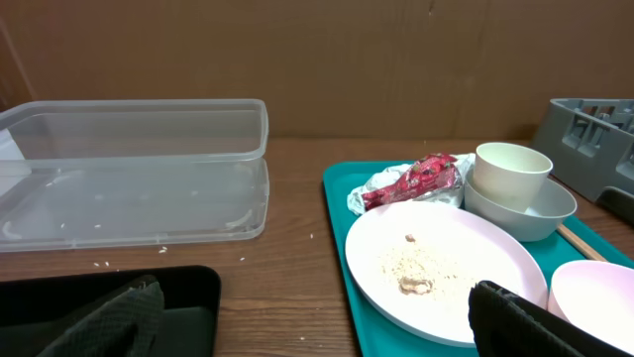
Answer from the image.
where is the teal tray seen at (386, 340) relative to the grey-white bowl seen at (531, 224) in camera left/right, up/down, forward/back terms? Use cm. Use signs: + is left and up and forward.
(17.8, -8.3, -8.7)
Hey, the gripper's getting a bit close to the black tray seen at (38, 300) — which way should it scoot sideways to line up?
left
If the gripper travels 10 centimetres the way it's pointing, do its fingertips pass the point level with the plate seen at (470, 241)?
Nope
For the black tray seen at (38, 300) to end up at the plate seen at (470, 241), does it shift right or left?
right
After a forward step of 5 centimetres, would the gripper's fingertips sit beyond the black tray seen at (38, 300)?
Nope
